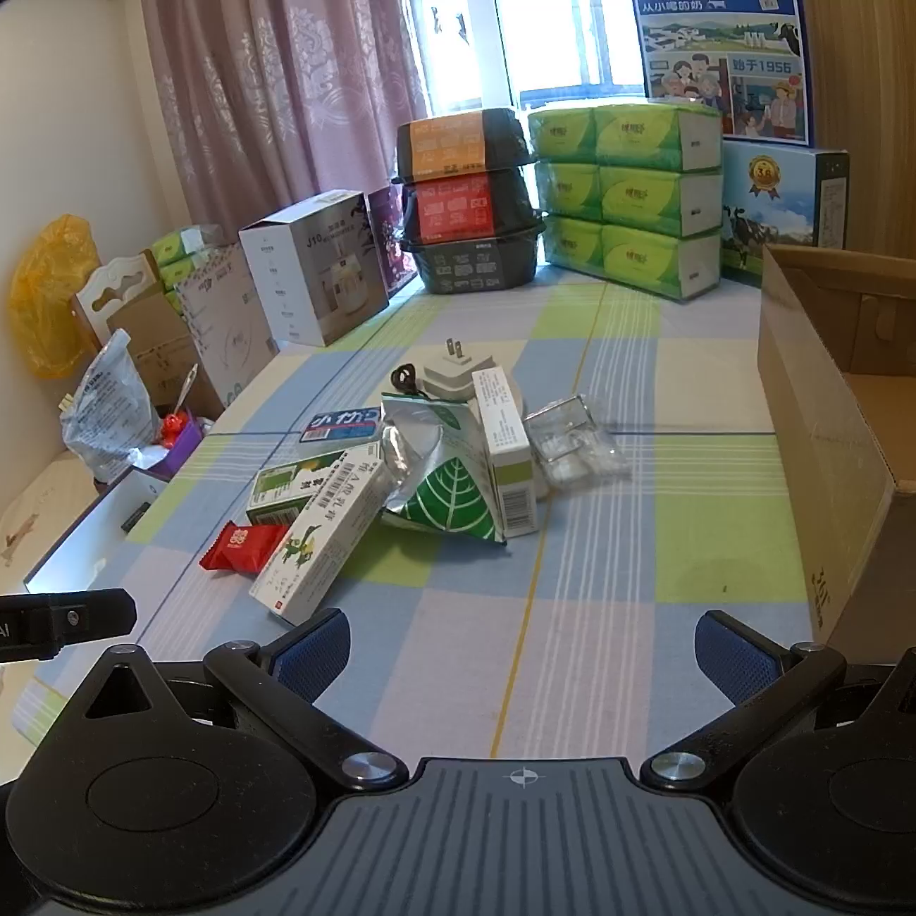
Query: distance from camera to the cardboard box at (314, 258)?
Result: About 59.3 cm.
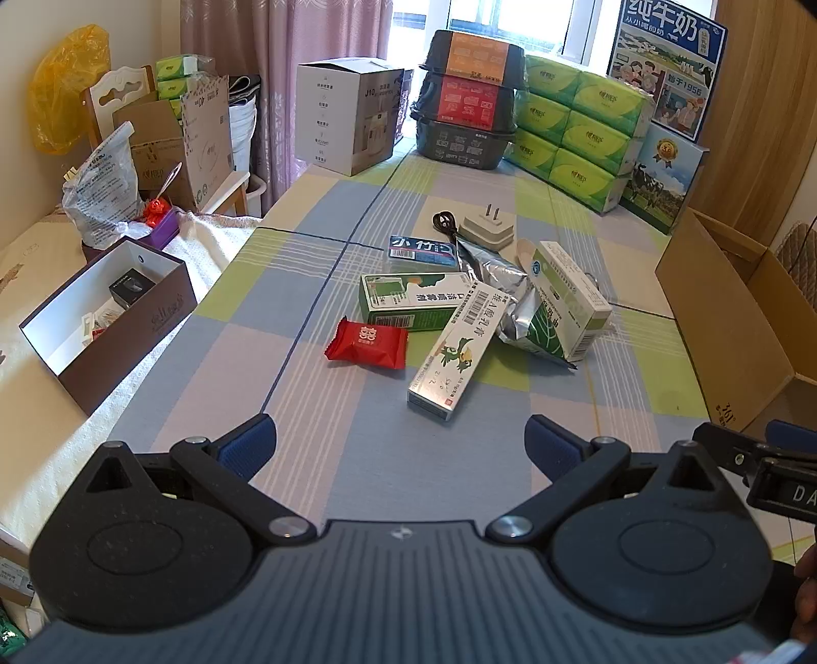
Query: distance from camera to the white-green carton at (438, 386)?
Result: About 29.2 cm.
